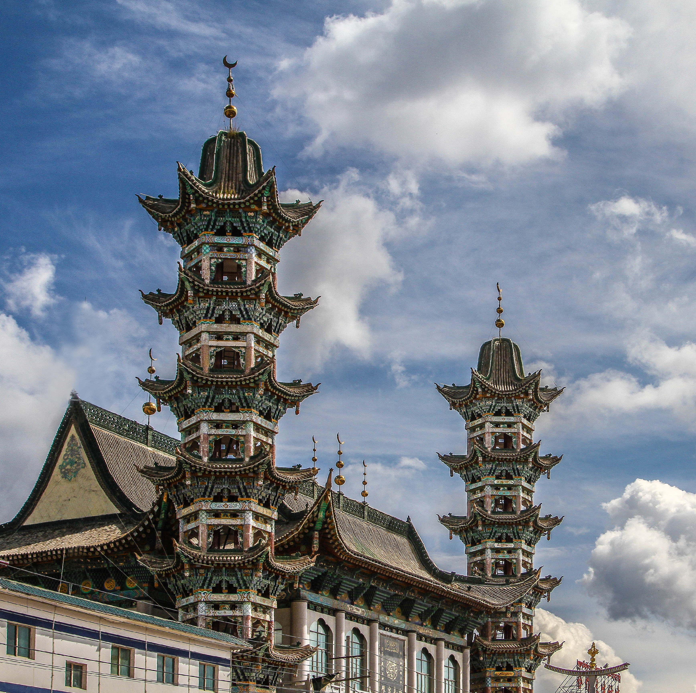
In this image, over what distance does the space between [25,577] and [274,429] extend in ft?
43.9

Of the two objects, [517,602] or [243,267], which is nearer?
[243,267]

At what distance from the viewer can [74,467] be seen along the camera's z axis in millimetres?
62906

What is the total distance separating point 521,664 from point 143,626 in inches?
1463

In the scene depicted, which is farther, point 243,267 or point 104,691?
point 243,267

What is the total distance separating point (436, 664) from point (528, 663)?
9.41m

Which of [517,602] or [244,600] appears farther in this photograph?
[517,602]

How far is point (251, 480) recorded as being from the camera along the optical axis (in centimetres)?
5747

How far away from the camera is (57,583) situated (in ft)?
190

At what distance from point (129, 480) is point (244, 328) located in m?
10.2

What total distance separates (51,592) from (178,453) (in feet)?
48.1

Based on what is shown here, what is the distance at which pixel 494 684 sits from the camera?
250 feet

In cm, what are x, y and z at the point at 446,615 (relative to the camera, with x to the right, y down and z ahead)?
(558, 1520, 7075)

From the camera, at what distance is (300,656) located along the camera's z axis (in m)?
55.8

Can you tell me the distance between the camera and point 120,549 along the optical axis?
185 feet

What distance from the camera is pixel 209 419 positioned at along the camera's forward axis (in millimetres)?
58812

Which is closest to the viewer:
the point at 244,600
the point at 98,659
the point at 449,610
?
the point at 98,659

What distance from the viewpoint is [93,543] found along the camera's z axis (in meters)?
56.4

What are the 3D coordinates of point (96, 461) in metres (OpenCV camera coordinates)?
(-12.50, 5.71, 62.22)

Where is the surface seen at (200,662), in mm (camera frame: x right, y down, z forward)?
(-5650, 12135, 48031)

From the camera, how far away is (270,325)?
2437 inches

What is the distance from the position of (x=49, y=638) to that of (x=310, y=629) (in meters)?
20.5

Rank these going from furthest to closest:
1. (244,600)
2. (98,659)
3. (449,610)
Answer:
1. (449,610)
2. (244,600)
3. (98,659)
